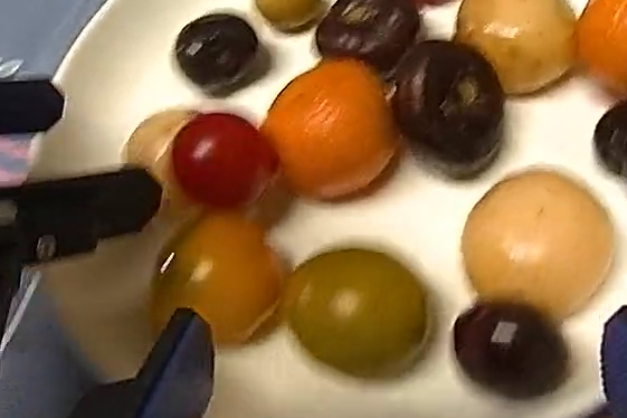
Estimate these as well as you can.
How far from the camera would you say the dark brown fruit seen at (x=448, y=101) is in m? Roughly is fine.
0.21 m
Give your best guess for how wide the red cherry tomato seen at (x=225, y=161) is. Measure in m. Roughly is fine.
0.03 m
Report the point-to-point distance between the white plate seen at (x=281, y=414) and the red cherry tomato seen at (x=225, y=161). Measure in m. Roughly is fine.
0.08 m
